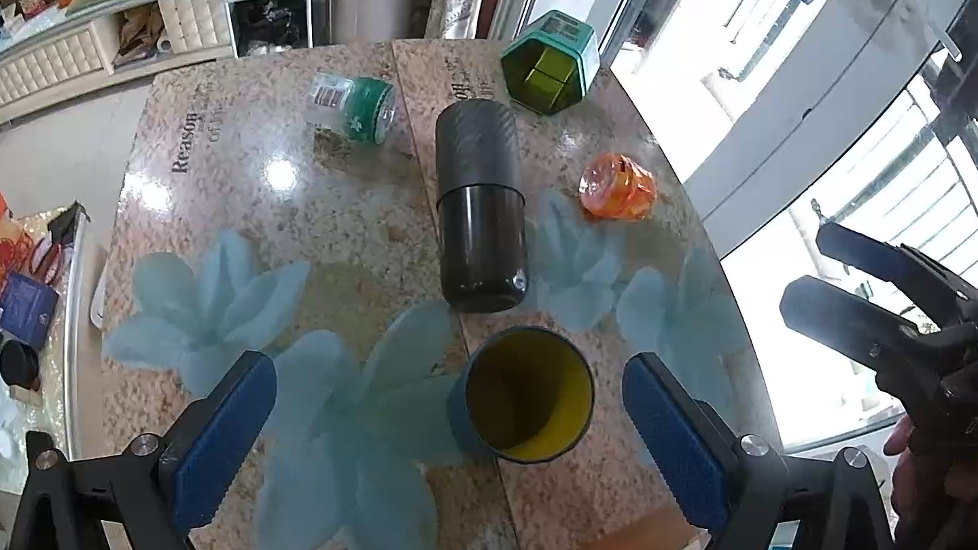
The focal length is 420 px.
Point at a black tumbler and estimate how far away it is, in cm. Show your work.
Pixel: (481, 200)
Opposite edges: (437, 207), (524, 204)
Apparent span = √((524 − 437)² + (207 − 204)²) = 87 px
Actual span ≈ 6.9 cm
Depth = focal length × actual span ÷ apparent span = 420 × 6.9 ÷ 87 = 33.3 cm
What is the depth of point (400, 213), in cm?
38.0
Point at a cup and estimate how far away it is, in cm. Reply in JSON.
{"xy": [522, 396], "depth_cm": 29.2}
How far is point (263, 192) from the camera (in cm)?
36.4
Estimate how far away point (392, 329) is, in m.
0.326
